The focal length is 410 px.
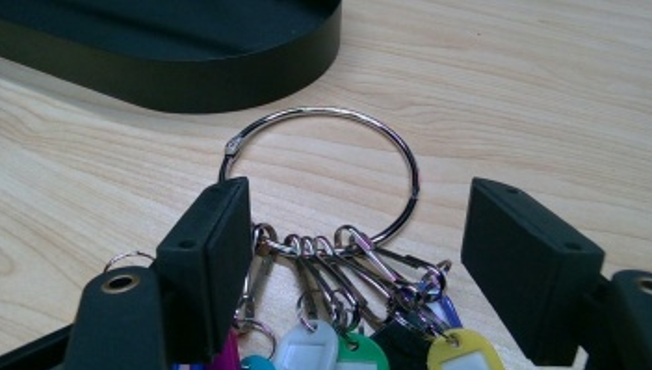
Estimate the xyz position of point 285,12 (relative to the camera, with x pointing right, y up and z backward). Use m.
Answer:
(-0.028, 0.117, -0.276)

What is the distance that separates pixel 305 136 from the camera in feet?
0.636

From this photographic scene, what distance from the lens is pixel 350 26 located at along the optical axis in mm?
269

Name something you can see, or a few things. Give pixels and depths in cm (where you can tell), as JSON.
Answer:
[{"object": "coloured tags", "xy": [331, 369], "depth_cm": 11.0}, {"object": "key ring", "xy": [327, 168]}]

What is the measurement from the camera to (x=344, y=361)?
0.114m

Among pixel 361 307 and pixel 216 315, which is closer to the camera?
pixel 216 315

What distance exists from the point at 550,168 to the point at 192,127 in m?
0.169

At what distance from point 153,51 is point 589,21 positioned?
11.58 inches

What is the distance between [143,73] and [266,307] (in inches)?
4.97

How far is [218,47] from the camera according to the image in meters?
0.246

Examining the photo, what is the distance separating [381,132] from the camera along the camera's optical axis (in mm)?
197

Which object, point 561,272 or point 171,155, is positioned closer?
point 561,272

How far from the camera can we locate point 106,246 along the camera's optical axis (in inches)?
5.89

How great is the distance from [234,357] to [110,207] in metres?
0.090

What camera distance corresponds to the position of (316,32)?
20.4 cm

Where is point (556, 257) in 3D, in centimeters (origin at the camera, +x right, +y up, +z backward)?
(3.8, -1.2, -6.7)

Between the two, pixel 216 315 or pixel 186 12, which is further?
pixel 186 12

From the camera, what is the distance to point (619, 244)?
157mm
